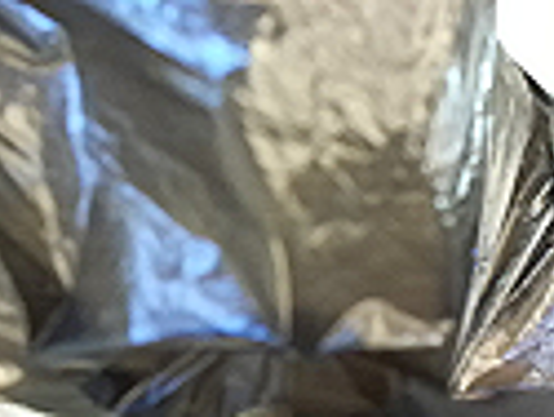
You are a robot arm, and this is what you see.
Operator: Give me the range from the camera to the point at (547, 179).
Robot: 12.7 centimeters
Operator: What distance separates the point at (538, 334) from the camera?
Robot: 12.7 centimeters
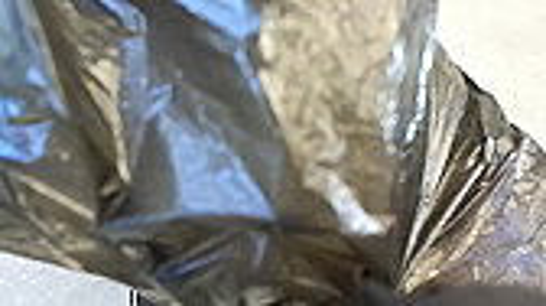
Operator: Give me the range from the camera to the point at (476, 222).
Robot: 12.5 centimeters
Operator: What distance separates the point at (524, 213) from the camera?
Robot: 13.3 centimeters
